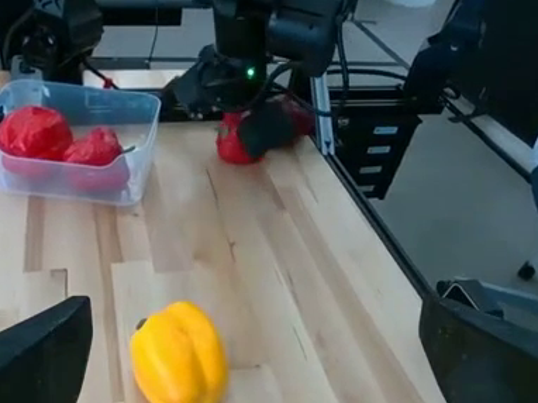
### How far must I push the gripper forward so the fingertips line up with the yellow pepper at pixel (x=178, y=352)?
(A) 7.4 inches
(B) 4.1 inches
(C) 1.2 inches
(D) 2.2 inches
A

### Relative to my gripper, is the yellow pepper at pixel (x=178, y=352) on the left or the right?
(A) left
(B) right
A

